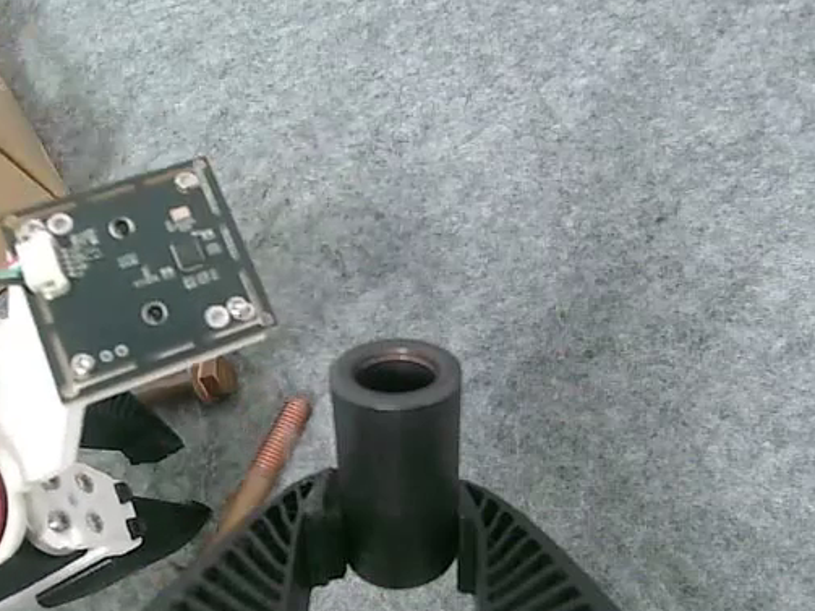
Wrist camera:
- What does the black sleeve measure across?
A. 4.2cm
B. 0.9cm
C. 2.0cm
- C.
- What is the real-world size of the black sleeve at its longest?
A. 7.7cm
B. 4.3cm
- B.
- What's the camera depth reading for the black sleeve?
A. 17.0cm
B. 11.0cm
- B.
